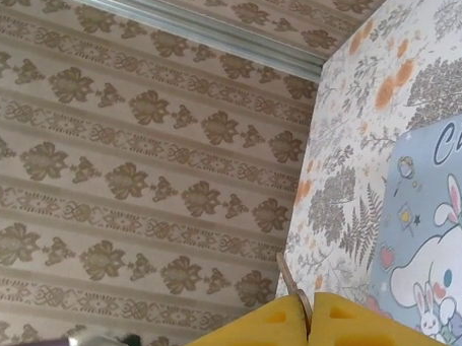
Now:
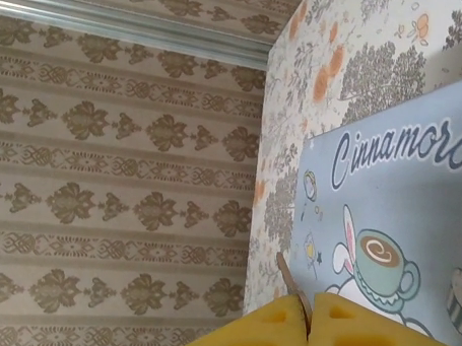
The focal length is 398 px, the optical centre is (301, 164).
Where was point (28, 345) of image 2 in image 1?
[73, 307]
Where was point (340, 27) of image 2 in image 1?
[411, 44]
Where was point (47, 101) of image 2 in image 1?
[117, 86]
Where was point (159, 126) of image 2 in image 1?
[214, 121]
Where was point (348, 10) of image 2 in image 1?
[421, 29]
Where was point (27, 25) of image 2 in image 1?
[110, 17]
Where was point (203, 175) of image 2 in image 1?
[248, 171]
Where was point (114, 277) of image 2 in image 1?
[156, 255]
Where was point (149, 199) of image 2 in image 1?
[197, 187]
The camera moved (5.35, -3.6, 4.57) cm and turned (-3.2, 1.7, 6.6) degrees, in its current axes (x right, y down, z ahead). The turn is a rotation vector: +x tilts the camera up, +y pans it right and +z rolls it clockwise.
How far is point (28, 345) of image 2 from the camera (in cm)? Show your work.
In image 1: (73, 307)
Lens distortion: small
With the camera's turn undone = (73, 307) rotated by (3.2, -1.7, -6.6) degrees = (79, 310)
Disparity in x = 79 - 28 = 51 px
Pixels from centre = 79 - 301 = -222 px
Depth = (focal length * move right - pixels from centre * move ahead) / disparity = (398 * 5.35 - (-222) * 4.57) / 51 = (2129.3 - (-1014.54)) / 51 = 3143.84 / 51 = 61.6 cm
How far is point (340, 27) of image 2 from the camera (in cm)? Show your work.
In image 1: (411, 44)
Lens distortion: small
With the camera's turn undone = (411, 44) rotated by (3.2, -1.7, -6.6) degrees = (384, 9)
Disparity in x = 384 - 340 = 44 px
Pixels from centre = 384 - 301 = 83 px
Depth = (focal length * move right - pixels from centre * move ahead) / disparity = (398 * 5.35 - 83 * 4.57) / 44 = (2129.3 - 379.31) / 44 = 1749.99 / 44 = 39.8 cm
